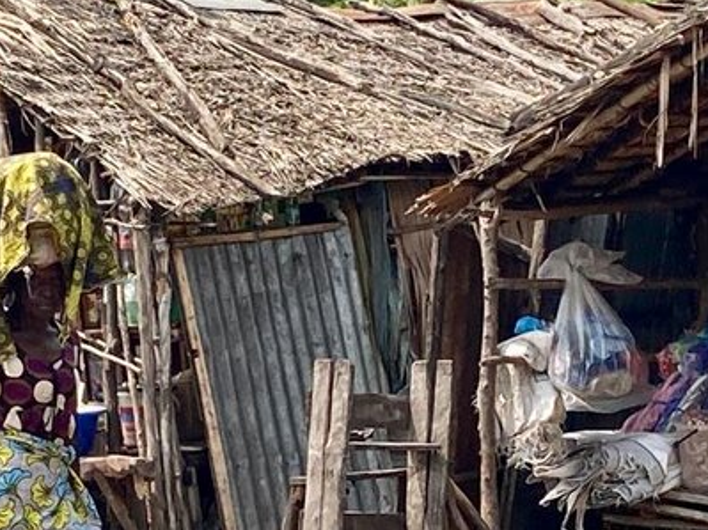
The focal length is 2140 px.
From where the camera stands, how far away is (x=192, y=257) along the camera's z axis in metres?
10.7

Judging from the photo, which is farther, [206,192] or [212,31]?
[212,31]

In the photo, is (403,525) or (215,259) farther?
(215,259)

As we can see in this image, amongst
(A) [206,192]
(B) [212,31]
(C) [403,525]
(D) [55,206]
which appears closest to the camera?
(D) [55,206]

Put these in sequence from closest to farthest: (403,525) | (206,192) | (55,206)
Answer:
(55,206) → (403,525) → (206,192)

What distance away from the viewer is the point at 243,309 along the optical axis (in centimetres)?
1091

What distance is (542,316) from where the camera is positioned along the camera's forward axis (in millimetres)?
11312

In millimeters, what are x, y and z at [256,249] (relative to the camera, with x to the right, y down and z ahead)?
(-505, -82, 11049)

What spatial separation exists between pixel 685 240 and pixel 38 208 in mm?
4684

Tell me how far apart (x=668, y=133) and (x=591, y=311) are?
965 mm

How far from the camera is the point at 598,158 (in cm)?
932

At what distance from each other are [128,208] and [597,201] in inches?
88.1

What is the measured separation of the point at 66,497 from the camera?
667 cm

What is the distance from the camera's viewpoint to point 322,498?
807 centimetres

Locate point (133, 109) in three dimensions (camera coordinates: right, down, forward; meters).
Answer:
(-1.12, -0.79, 10.84)

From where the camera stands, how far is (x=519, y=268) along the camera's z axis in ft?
38.9

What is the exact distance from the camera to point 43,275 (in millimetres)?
6543

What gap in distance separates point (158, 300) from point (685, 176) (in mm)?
2597

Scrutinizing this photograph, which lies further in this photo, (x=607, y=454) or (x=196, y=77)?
(x=196, y=77)

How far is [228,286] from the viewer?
10870mm

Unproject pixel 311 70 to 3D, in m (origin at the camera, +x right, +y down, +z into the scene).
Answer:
(-0.24, -1.11, 12.14)

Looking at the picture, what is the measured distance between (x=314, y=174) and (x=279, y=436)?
135cm

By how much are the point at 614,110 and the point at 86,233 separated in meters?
2.84
